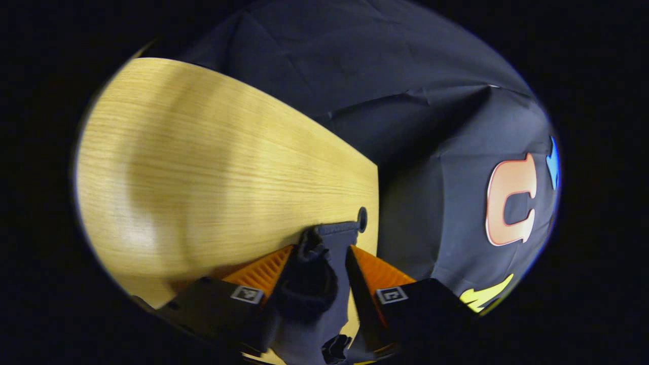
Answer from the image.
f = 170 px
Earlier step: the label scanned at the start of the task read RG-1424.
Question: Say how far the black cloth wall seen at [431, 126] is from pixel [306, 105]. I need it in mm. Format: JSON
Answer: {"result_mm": 416}

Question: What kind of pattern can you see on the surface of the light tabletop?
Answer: It has a fine, streaky wood-grain pattern.

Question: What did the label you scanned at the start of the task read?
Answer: RG-1424

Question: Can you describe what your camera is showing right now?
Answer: A fisheye view shows my gripper with orange fingers holding or touching a dark, fabric-like item over a light wooden surface, with black cloth behind it carrying colourful cut-out shapes.

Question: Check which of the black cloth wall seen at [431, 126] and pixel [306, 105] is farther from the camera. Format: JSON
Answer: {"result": "pixel [306, 105]"}

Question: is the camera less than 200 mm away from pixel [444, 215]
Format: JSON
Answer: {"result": false}

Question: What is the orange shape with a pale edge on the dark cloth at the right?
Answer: It looks like a cut-out letter, resembling a C or U.

